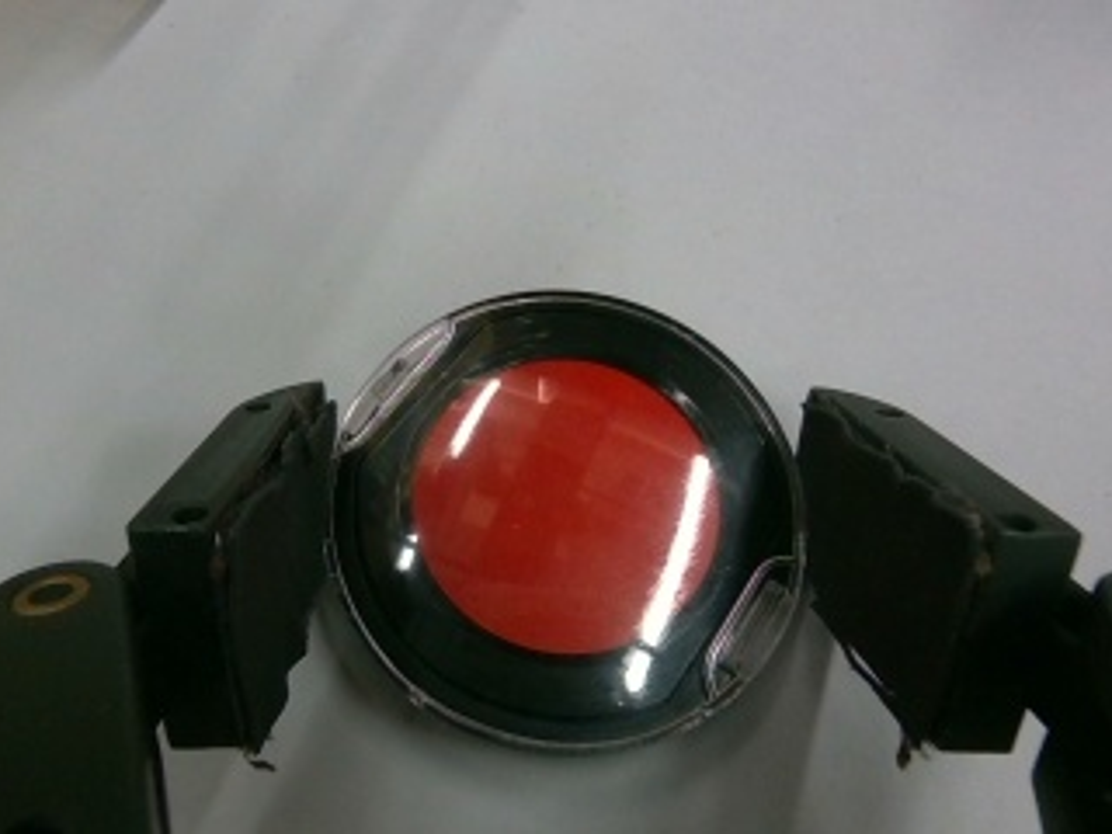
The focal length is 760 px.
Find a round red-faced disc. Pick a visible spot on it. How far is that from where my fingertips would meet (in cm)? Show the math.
Where the fingertips would meet: at (560, 430), depth ≈ 11.2 cm
Round red-faced disc: at (564, 509), depth ≈ 9.8 cm
Forward = object depth - fingertip depth = 9.8 - 11.2 = -1.4 cm
Right of the fingertips ≈ -0.1 cm
Down from the fingertips ≈ 1.0 cm
Distance = √(forward² + right² + down²) = √((-1.4)² + (-0.1)² + 1.0²) = 1.7 cm
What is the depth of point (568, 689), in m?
0.091
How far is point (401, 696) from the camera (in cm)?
9.6
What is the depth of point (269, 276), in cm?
12.1
